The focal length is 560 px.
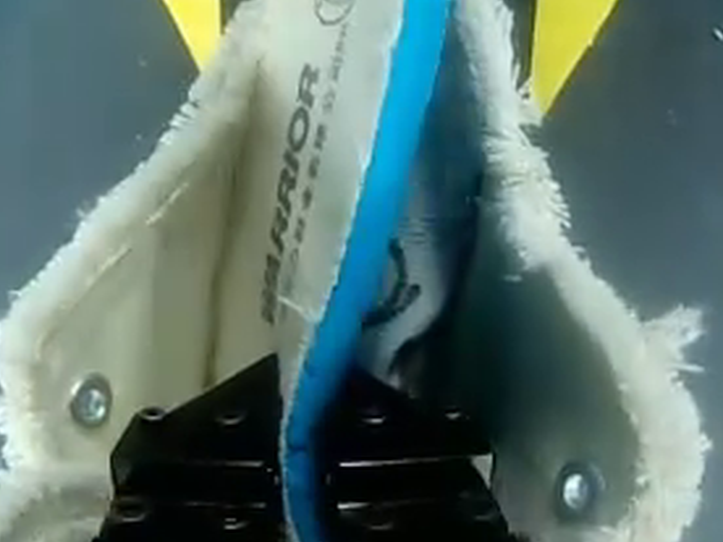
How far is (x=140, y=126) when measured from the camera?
175mm

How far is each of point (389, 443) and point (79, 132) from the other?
0.162 meters

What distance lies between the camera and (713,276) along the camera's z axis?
5.69 inches

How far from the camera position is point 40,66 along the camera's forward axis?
0.602 feet

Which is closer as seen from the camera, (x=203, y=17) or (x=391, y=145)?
(x=391, y=145)

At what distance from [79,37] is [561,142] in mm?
178

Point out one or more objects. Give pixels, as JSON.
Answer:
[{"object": "shoe", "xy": [148, 299]}]

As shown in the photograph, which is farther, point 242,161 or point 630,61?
point 630,61

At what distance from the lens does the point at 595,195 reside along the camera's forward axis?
15.0cm

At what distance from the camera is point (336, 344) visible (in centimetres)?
9.3

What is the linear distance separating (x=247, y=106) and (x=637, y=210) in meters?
0.114

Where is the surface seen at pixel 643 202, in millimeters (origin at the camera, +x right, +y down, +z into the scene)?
(83, -16, 148)

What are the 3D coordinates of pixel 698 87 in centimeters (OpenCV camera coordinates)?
(10.6, -5.0, 14.2)

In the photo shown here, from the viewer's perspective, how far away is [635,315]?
0.491ft

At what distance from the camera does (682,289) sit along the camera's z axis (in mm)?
147

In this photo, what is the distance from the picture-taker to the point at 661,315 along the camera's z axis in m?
0.148

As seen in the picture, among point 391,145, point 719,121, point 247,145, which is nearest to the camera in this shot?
point 391,145
